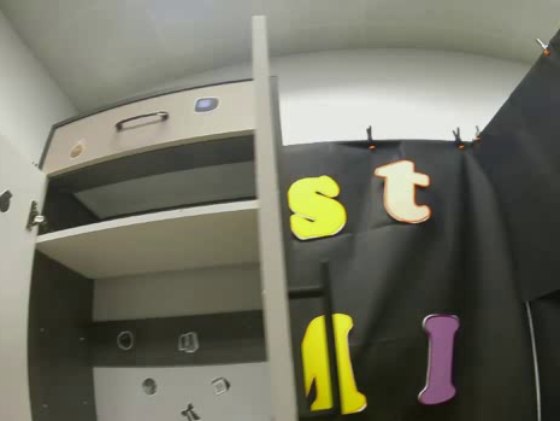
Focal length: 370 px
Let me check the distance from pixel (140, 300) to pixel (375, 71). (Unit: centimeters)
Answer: 158.8 cm
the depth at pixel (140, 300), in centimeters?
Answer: 80.0 cm
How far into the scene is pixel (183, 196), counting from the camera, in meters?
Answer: 0.867 m
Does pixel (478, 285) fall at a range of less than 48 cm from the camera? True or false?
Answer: false
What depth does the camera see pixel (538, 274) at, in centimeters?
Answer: 85.6 cm
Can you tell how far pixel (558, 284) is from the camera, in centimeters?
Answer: 76.9 cm
